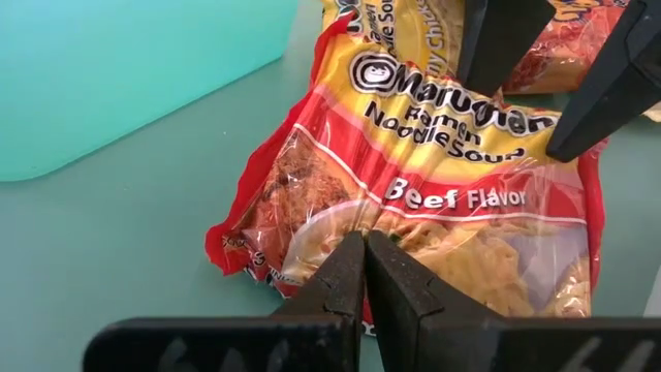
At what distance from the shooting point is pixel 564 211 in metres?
0.119

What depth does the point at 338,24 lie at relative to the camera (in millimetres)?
130

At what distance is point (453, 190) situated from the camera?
115mm

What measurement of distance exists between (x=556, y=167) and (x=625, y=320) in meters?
0.102

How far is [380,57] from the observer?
0.422ft

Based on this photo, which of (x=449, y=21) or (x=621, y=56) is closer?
(x=621, y=56)

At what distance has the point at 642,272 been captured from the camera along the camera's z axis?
6.34 inches

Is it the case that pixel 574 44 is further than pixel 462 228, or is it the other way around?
pixel 574 44

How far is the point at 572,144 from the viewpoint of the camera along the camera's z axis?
0.115m

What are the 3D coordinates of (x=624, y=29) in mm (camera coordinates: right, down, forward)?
(87, -48, 99)

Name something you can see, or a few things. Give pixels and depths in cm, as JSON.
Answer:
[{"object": "Beef Flavor packet", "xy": [434, 207], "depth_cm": 11.3}]

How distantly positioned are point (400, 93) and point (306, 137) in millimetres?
39

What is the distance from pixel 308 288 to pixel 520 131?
100 mm

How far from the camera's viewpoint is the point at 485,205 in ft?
0.377

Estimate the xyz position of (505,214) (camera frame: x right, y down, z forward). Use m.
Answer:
(0.060, 0.009, 0.115)

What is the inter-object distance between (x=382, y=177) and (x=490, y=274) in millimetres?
48

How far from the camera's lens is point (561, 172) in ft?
0.400

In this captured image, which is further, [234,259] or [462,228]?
[234,259]
